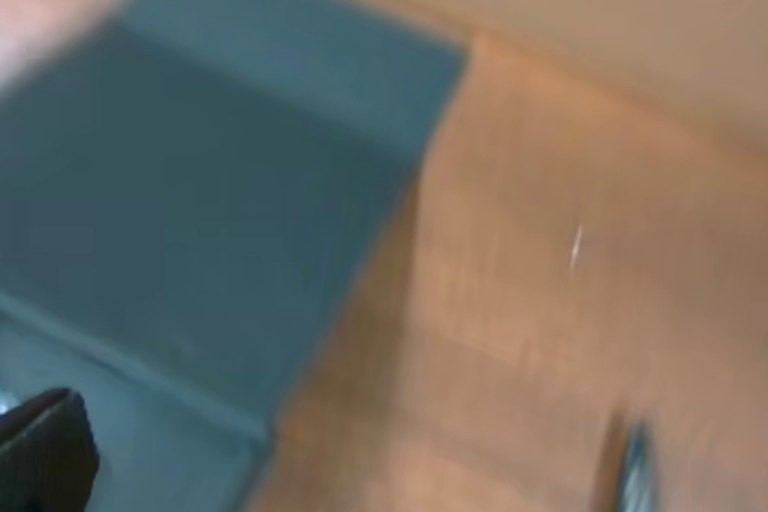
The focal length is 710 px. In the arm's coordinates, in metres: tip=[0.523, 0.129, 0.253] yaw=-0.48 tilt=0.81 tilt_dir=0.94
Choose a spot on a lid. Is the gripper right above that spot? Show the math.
Lid: at (150, 202)
Spot straight below the gripper: (354, 437)
Error right in the image ≈ -0.100 m
Error up in the image ≈ 0.101 m
Image right, in the arm's axes = (cos(yaw), sin(yaw)) = (cos(-0.48), sin(-0.48)) = (0.887, -0.462)
Image up, in the arm's axes = (-sin(yaw), cos(yaw)) = (0.462, 0.887)
Move = error right * image right + error up * image up = -0.100 * (0.887, -0.462) + 0.101 * (0.462, 0.887) = (-0.042, 0.136) m
Goal = tip + move = (0.523, 0.129) + (-0.042, 0.136) = (0.481, 0.265) m
Distance to move = sqrt((-0.042)^2 + 0.136^2) = 0.142 m
Lined up (within 0.02 m)? 0.142 >= 0.02, so no
